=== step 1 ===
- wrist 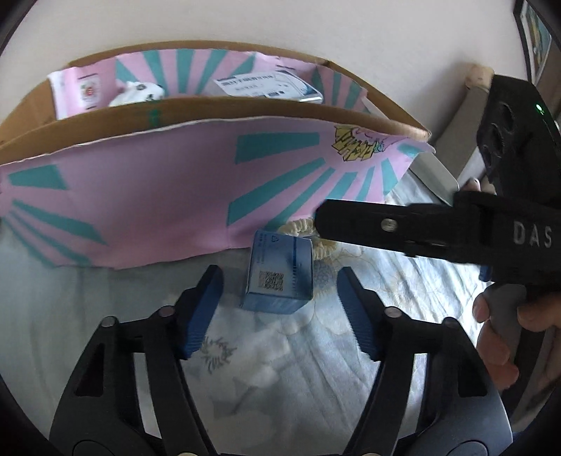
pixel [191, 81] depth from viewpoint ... 186 mm
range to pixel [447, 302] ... 168 mm
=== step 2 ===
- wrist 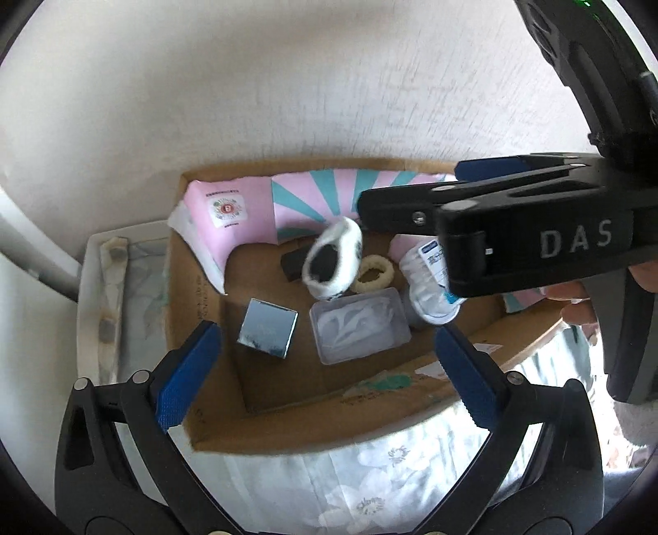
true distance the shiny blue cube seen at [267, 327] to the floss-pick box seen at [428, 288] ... 122 mm
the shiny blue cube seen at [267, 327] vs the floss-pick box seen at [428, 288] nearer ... The floss-pick box
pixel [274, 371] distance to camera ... 178 mm
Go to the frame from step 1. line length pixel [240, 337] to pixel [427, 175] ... 351 mm
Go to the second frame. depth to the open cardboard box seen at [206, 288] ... 167 mm
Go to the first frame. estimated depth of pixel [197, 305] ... 86 mm
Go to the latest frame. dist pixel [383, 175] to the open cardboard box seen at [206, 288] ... 165 mm
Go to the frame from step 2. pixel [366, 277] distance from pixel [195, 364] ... 162 mm
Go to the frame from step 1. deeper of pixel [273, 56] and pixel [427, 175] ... Pixel [427, 175]
